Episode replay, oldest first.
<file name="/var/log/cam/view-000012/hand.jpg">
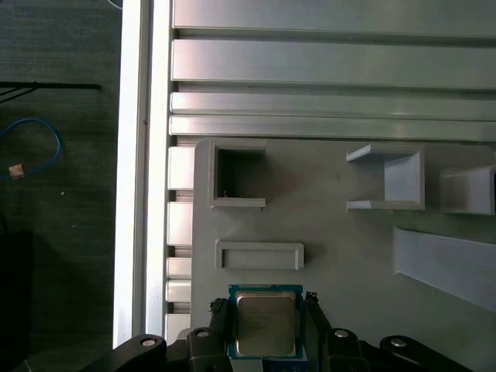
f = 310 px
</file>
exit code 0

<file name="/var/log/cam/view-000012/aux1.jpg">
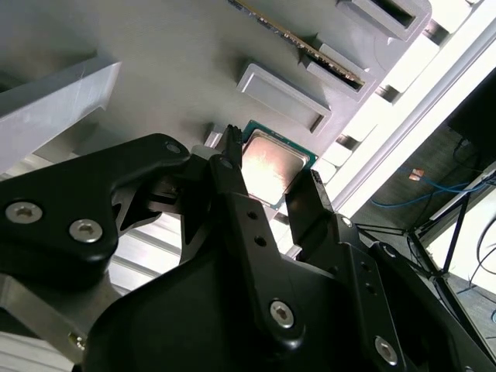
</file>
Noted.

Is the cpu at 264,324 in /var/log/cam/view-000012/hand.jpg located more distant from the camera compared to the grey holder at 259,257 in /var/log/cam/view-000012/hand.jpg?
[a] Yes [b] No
b
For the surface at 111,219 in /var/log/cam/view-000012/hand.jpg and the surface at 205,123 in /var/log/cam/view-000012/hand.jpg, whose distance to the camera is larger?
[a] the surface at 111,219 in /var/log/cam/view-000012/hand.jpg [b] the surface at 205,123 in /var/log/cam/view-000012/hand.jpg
a
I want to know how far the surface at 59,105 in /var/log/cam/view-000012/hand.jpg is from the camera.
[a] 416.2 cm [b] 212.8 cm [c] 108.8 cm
c
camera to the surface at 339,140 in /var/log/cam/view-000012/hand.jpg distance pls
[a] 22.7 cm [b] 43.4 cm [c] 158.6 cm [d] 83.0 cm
a
